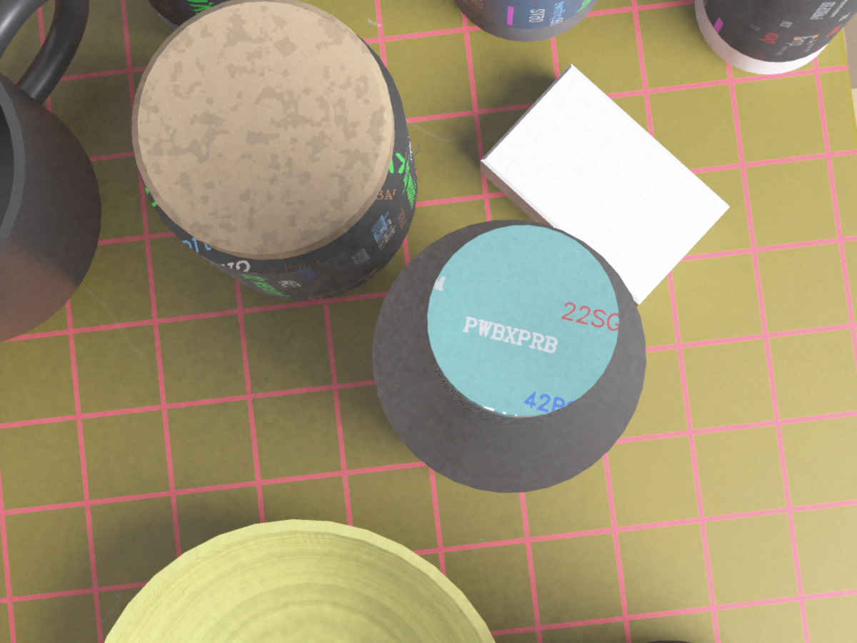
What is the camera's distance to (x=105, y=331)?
469 mm

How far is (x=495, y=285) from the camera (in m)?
0.23

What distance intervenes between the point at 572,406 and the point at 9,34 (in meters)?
0.21

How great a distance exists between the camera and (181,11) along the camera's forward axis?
1.439 feet

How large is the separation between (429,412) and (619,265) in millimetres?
157

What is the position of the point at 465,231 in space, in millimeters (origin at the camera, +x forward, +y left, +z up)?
(324, -8, 19)

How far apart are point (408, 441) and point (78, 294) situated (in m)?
0.18

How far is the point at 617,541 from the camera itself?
1.506 ft

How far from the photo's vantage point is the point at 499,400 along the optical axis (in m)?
0.23

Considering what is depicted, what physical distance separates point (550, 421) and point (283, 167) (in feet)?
0.38

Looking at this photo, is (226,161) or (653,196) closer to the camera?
(226,161)

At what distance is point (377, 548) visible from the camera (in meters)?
0.43

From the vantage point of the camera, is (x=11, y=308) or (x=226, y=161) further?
(x=11, y=308)

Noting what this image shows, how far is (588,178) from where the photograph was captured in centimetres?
44.6

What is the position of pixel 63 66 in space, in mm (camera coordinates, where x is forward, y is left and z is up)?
(454, 111, 77)

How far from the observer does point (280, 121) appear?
1.217 ft

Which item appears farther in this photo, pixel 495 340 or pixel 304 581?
pixel 304 581
